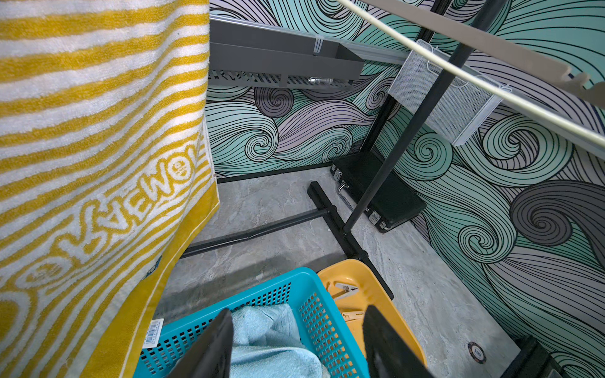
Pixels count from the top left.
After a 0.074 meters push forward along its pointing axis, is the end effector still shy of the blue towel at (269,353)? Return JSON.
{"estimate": true}
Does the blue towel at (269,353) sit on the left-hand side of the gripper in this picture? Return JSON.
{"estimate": true}
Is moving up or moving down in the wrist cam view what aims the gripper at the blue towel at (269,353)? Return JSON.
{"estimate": "down"}
